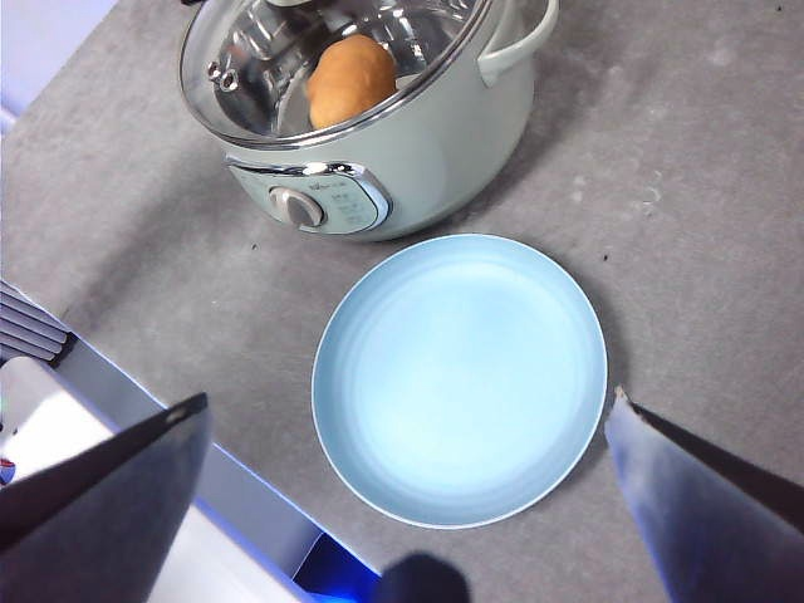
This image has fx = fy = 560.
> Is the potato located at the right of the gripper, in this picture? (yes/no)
no
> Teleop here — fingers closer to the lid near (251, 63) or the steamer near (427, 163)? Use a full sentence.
Of the lid and the steamer, the fingers are closer to the steamer.
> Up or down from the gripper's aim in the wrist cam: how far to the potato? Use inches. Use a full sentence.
In the gripper's frame, the potato's up/down displacement from the approach line is 2.9 inches up.
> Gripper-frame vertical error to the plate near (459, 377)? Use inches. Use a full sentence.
The up/down offset of the plate near (459, 377) from the tool axis, in the end effector's frame, is 4.7 inches down.
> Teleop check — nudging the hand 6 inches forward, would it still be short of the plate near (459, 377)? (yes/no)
yes
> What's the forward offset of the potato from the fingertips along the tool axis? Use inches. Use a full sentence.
Measured along the approach axis, the fingertips are short of the potato by 12.4 inches.
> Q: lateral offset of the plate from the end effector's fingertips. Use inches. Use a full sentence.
The off-center distance of the plate from the gripper centerline is 1.3 inches right.
